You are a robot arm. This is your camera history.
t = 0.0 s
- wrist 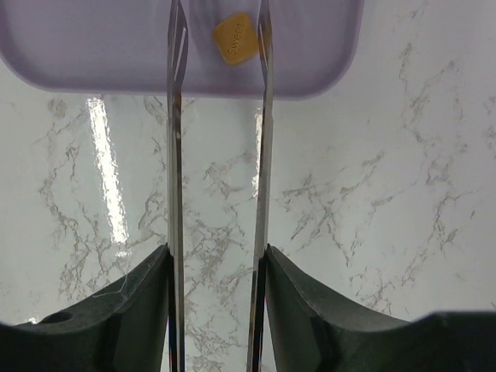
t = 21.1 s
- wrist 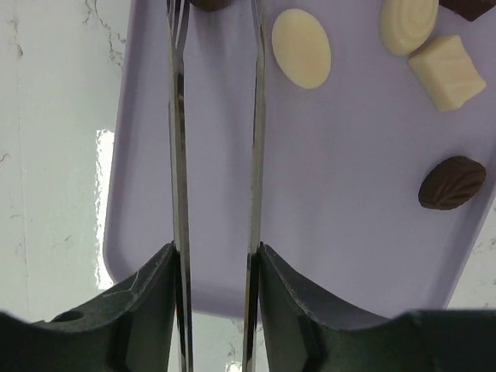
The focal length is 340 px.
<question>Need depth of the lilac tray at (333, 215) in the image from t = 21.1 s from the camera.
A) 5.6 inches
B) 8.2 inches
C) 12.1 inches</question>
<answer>B)</answer>
